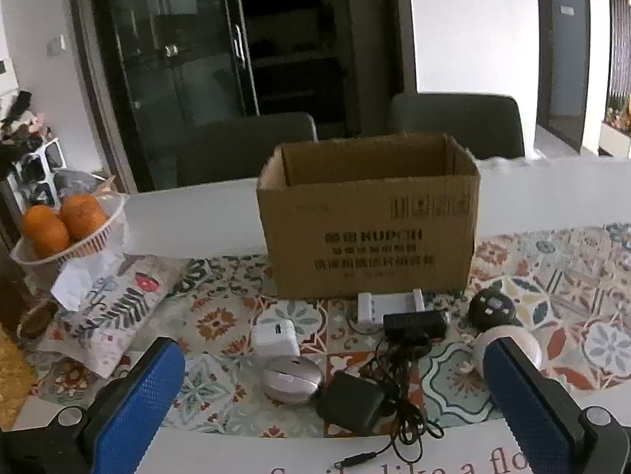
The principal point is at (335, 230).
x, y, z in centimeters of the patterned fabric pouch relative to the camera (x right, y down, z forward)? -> -26.3, 9.3, 37.2
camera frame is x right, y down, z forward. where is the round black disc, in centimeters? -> 17.0, 7.6, 35.7
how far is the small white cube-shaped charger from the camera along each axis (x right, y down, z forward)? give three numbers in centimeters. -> -5.4, 9.7, 33.9
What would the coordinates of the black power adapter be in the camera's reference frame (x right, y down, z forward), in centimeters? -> 1.4, 14.0, 28.7
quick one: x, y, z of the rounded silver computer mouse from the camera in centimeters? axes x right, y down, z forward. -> -3.8, 12.8, 31.4
